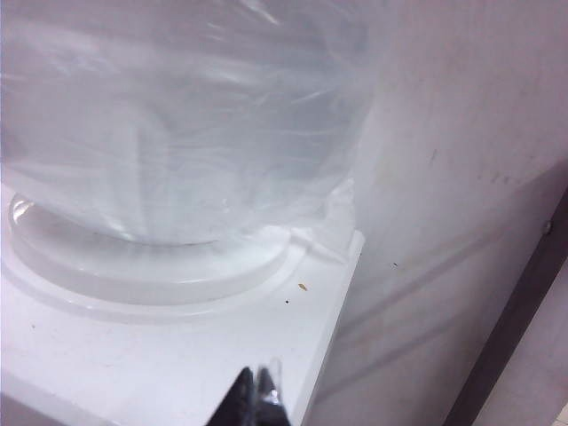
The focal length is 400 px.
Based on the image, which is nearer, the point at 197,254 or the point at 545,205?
the point at 197,254

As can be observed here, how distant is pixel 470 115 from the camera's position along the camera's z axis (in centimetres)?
35.4

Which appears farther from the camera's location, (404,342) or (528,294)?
(404,342)

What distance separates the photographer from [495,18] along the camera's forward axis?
325 mm

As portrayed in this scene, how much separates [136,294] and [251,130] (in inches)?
4.69

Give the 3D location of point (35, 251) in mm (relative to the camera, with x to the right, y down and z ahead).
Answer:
(-145, 23, 233)

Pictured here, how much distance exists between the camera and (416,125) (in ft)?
1.22

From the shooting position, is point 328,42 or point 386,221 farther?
point 386,221

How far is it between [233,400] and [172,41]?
118mm

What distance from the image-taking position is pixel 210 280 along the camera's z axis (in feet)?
0.79

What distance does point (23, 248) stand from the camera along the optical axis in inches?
9.40

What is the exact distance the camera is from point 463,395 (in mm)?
430

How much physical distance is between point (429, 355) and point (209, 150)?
37.7 cm

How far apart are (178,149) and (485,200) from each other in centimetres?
30.4

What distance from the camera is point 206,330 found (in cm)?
22.5

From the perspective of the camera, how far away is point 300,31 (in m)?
0.16

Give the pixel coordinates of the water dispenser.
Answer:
(177, 355)

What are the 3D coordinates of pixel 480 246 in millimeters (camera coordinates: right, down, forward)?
(183, 33, 386)
